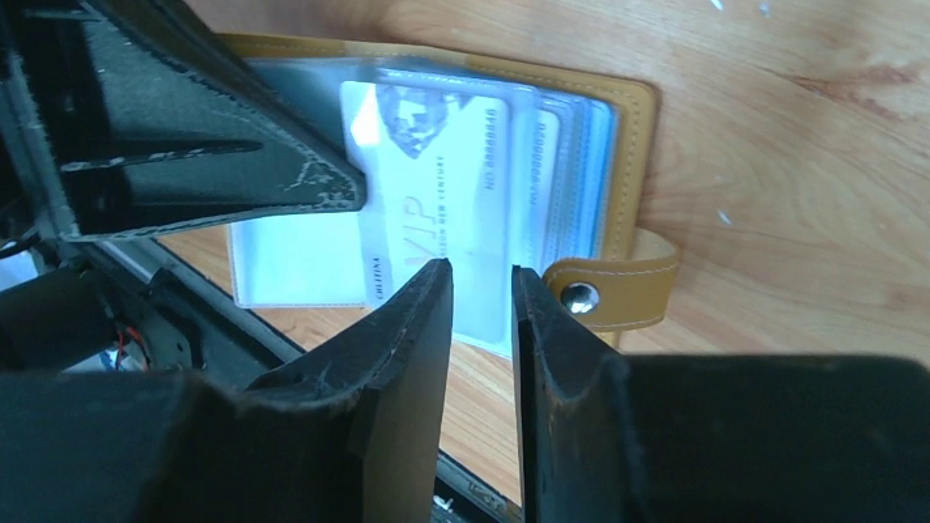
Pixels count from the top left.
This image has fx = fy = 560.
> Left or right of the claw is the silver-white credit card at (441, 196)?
left
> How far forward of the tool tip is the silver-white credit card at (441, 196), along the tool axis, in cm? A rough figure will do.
3
